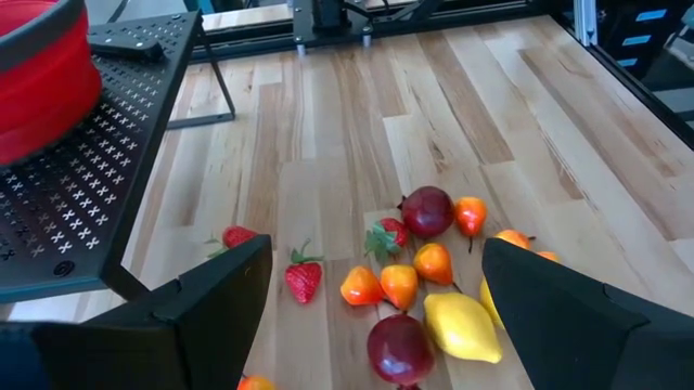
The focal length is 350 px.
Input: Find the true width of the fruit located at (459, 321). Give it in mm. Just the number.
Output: 47
